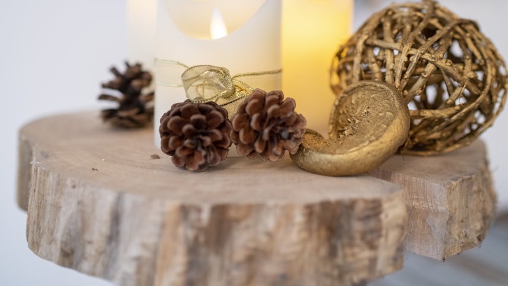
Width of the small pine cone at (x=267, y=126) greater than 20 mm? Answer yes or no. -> yes
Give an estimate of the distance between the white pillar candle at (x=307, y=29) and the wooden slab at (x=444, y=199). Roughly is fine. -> 159 mm
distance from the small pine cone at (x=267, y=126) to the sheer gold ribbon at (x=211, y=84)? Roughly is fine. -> 48 mm
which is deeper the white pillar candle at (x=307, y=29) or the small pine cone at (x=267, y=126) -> the white pillar candle
